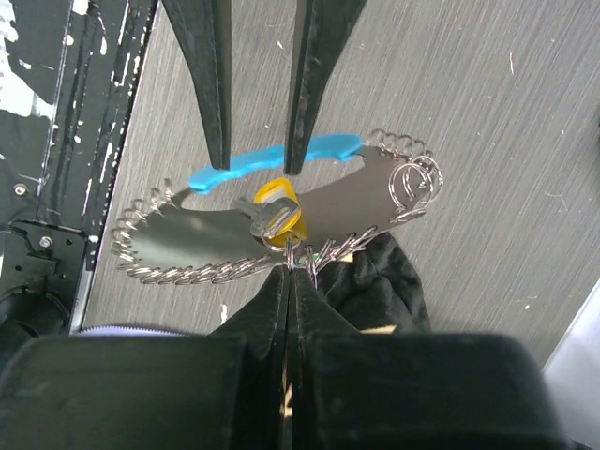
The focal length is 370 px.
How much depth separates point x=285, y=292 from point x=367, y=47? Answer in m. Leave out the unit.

0.266

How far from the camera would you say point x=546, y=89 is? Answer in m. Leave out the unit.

0.441

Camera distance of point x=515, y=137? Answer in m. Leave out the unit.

0.454

